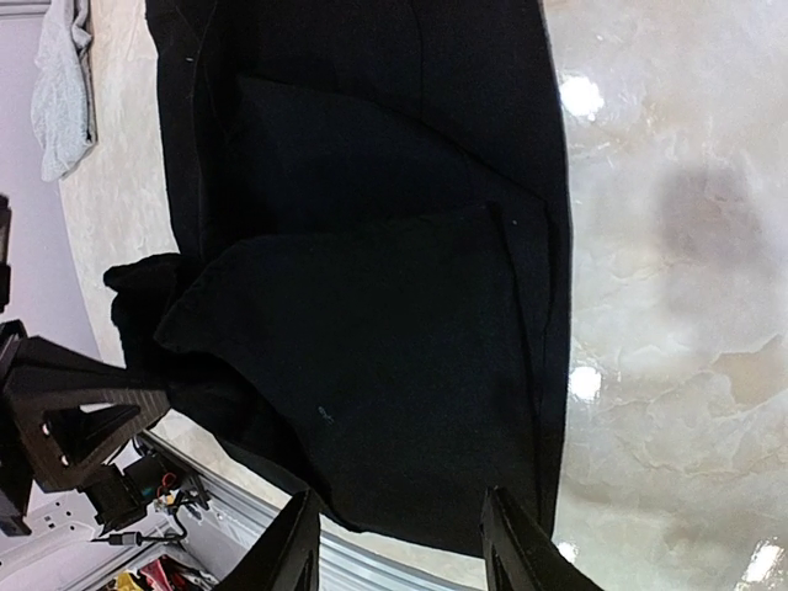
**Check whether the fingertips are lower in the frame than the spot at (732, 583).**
No.

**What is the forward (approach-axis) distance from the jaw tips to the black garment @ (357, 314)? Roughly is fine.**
The black garment @ (357, 314) is 100 mm ahead.

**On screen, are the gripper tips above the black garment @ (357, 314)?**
No.

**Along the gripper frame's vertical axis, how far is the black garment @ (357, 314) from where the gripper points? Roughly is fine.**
2 mm up in the wrist view.

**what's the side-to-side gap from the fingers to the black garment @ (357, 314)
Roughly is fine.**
That's 17 mm to the left.

